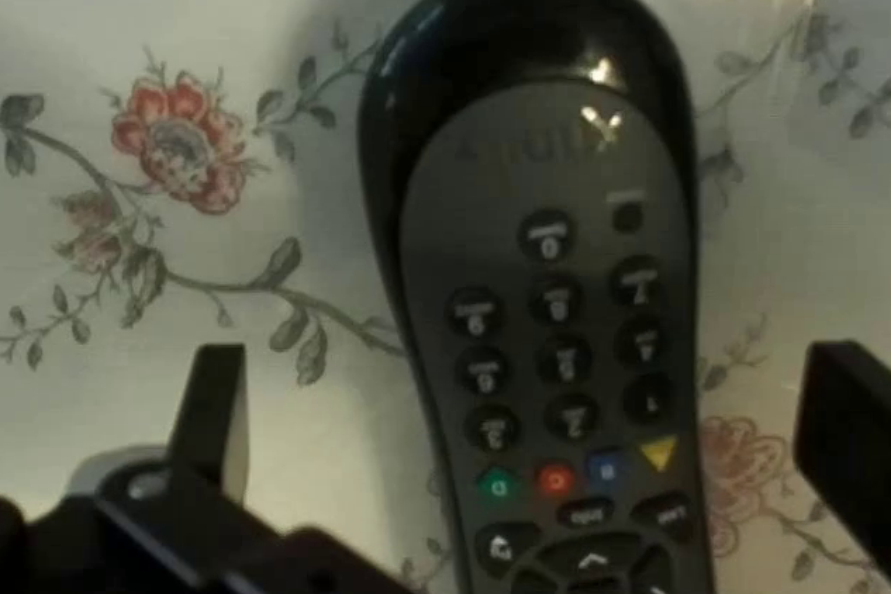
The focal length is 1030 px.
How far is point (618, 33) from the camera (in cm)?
14.6
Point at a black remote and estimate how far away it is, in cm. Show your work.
Pixel: (528, 113)
Opposite edges: (389, 292), (695, 277)
Size in the image = sqrt((695 - 389)^2 + (292 - 277)^2) = 306 px
True size: about 4.7 cm
Depth = focal length * true size / size in the image = 1030 * 4.7 / 306 = 15.8 cm
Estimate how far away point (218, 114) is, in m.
0.173
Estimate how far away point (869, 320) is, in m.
0.186
